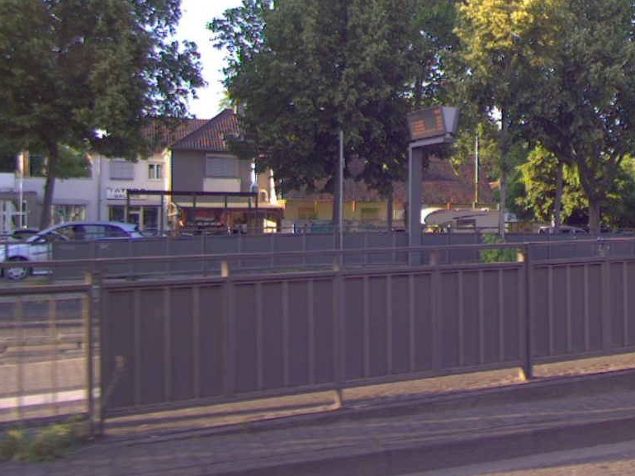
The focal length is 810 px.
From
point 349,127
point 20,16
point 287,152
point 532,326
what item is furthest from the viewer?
point 287,152

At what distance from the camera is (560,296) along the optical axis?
5889 mm

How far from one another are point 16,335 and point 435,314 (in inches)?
206

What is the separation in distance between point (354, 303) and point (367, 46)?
77.2 feet

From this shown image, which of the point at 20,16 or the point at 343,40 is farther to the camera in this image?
the point at 343,40

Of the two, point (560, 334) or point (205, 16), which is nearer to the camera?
point (560, 334)

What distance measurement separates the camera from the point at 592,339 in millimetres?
5943

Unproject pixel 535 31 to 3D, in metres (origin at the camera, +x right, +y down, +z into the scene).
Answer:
(5.31, -4.88, 19.21)

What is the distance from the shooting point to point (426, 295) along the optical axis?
552 centimetres

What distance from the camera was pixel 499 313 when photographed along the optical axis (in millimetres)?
5744

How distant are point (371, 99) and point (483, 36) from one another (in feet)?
35.5

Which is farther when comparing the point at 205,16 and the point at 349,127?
the point at 205,16

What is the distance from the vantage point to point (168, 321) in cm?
498

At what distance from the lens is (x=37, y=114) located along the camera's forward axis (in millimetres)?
26726

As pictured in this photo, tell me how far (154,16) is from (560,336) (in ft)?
115

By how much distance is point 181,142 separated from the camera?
184ft

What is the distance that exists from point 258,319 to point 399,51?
24.4 m

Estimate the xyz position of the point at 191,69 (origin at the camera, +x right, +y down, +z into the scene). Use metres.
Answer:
(-5.52, -7.42, 38.51)

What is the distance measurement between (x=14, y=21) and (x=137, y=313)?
24764 millimetres

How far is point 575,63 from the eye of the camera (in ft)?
105

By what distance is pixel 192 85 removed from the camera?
38744 mm

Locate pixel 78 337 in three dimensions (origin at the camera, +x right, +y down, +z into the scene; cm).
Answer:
(-235, 96, 891)

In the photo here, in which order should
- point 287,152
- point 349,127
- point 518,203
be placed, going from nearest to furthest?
point 349,127 < point 287,152 < point 518,203
